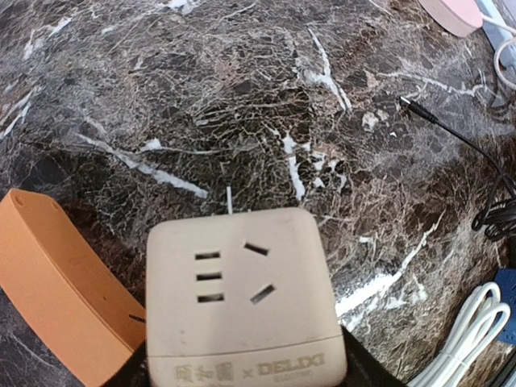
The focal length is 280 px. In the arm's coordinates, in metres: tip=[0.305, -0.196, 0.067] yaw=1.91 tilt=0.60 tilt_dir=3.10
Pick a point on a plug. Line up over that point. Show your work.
Plug: pixel (240, 302)
Spot straight below the gripper: (257, 341)
Gap right in the image ≈ -0.010 m
Gap up in the image ≈ 0.022 m
Image right, in the arm's axes = (cos(yaw), sin(yaw)) = (cos(1.91), sin(1.91)) = (-0.333, 0.943)
Image up, in the arm's axes = (-sin(yaw), cos(yaw)) = (-0.943, -0.333)
Move = gap right * image right + gap up * image up = -0.010 * (-0.333, 0.943) + 0.022 * (-0.943, -0.333) = (-0.017, -0.017) m
Target = tip + move = (0.305, -0.196) + (-0.017, -0.017) = (0.288, -0.213) m
Length of the move = sqrt((-0.017)^2 + (-0.017)^2) = 0.024 m
Lined up before the move (within 0.02 m)? 0.024 >= 0.02, so no
